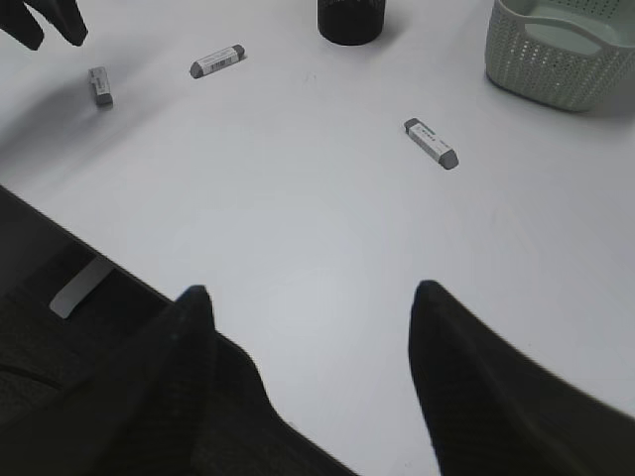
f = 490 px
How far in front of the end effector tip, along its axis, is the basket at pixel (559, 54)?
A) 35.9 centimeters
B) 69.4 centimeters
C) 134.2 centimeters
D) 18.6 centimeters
A
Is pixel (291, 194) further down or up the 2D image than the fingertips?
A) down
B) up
B
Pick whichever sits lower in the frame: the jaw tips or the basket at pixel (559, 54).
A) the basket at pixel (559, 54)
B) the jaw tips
B
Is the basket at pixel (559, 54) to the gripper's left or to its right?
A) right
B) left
A
